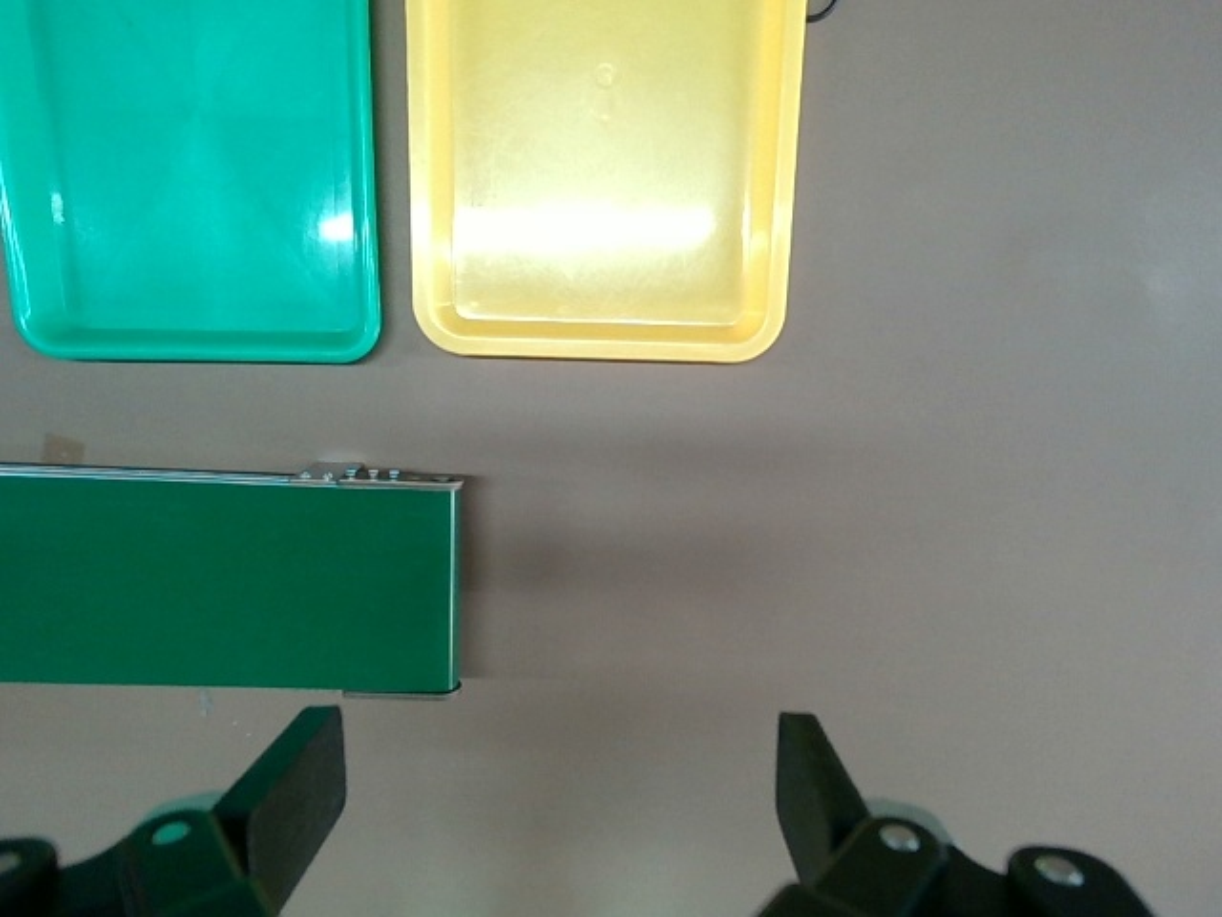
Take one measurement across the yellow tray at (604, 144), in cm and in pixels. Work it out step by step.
Physical size ≈ 26.4 cm
Edge pixels: (411, 181), (793, 181)
Size in the image = 793 - 411 = 382 px
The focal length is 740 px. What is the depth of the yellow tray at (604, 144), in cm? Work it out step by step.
Depth = focal length × physical size / size in the image = 740 × 26.4 / 382 = 51.1 cm
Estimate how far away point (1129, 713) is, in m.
0.62
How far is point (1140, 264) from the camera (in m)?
0.56
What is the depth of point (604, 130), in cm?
52.5
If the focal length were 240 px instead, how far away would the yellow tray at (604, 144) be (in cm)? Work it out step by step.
Depth = focal length × physical size / size in the image = 240 × 26.4 / 382 = 16.6 cm
